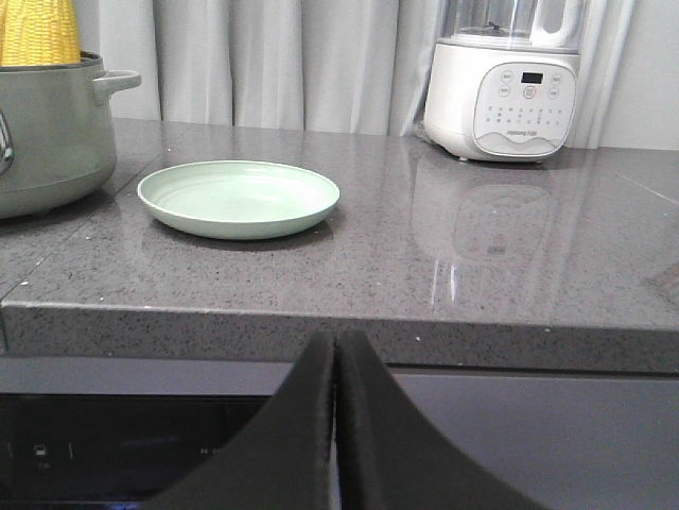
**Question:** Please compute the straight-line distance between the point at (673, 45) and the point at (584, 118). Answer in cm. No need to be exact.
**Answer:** 19cm

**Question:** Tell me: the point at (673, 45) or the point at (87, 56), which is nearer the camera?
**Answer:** the point at (87, 56)

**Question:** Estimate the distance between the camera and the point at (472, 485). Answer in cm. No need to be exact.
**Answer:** 6cm

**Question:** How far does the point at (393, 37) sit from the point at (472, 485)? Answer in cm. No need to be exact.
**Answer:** 93cm

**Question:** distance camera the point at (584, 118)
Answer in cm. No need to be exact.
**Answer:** 98cm

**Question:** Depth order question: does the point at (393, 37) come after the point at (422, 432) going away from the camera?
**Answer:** yes

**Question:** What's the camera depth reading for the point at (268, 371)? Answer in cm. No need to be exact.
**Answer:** 40cm

